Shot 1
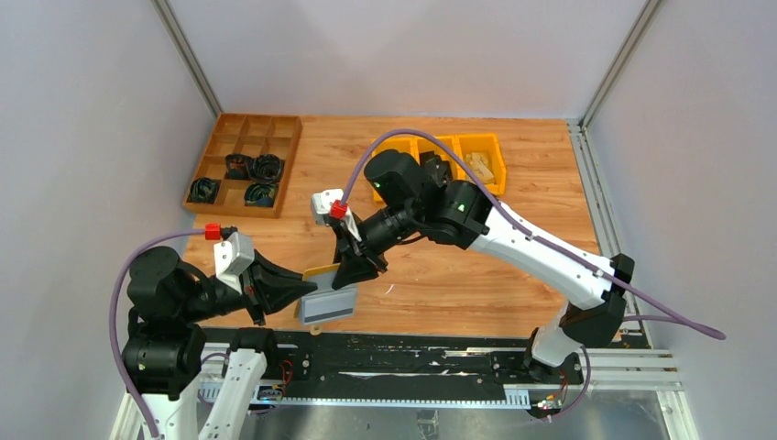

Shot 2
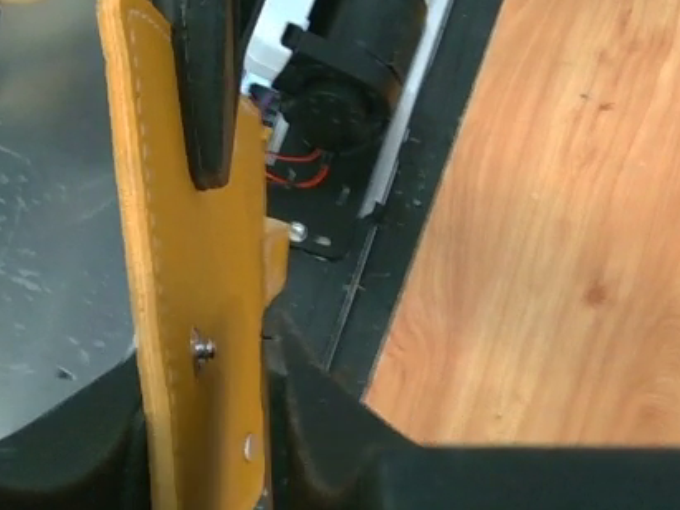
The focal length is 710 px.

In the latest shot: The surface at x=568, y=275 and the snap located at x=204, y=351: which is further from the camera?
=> surface at x=568, y=275
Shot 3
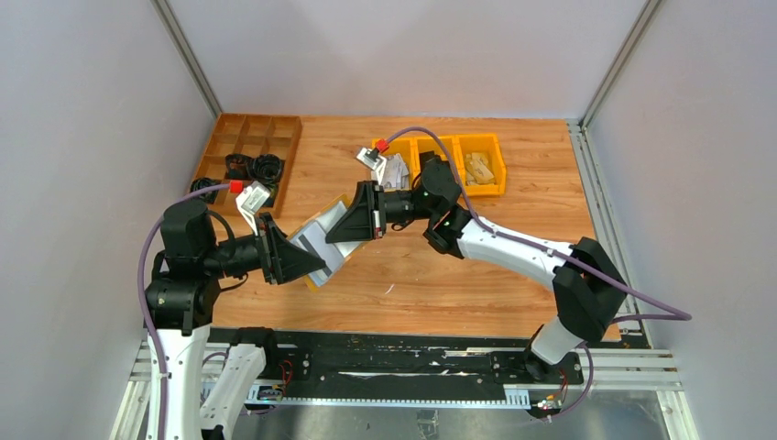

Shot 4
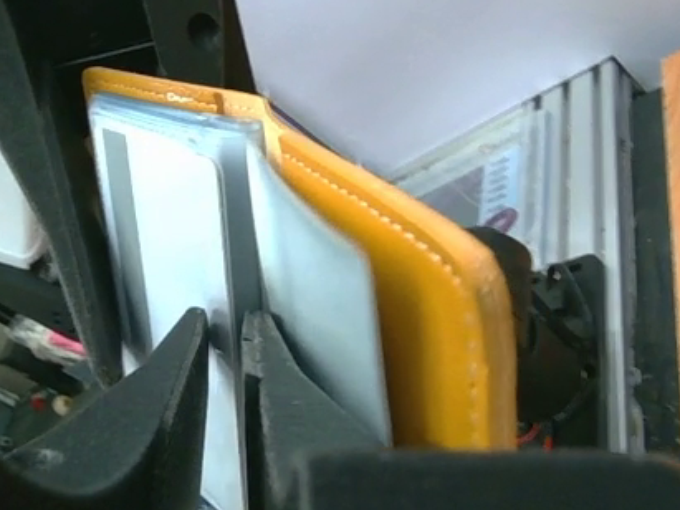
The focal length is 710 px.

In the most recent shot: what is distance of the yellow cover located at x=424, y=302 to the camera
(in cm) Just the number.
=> 10.5
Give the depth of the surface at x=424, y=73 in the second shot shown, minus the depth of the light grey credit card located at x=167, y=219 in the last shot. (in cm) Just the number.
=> 38.5
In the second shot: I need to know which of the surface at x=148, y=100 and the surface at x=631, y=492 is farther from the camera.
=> surface at x=148, y=100
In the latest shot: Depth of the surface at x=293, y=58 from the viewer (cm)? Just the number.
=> 71.0
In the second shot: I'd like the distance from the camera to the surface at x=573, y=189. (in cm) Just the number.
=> 49.2
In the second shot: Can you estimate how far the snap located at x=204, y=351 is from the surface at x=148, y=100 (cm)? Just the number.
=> 4.0
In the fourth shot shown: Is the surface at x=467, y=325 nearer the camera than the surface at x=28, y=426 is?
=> yes
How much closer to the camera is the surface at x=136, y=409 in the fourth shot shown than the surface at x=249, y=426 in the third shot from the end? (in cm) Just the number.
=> 4.6
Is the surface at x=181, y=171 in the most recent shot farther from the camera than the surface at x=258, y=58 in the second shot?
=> no
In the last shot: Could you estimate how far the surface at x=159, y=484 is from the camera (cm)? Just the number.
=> 8.3
